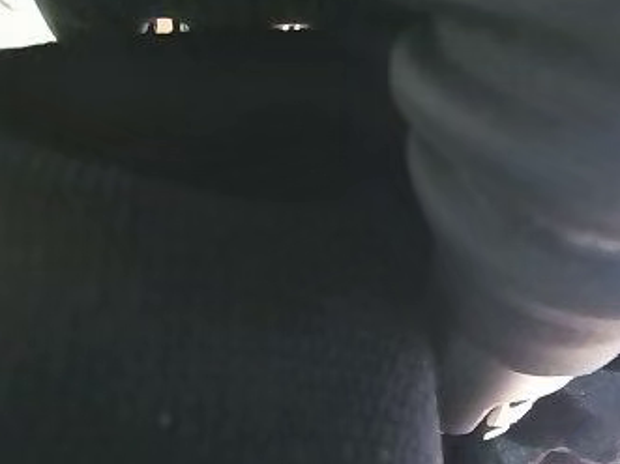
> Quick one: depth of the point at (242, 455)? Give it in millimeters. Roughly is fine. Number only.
57
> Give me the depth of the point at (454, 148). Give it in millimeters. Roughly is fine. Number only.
64
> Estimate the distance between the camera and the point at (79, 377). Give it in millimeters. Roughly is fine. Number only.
60
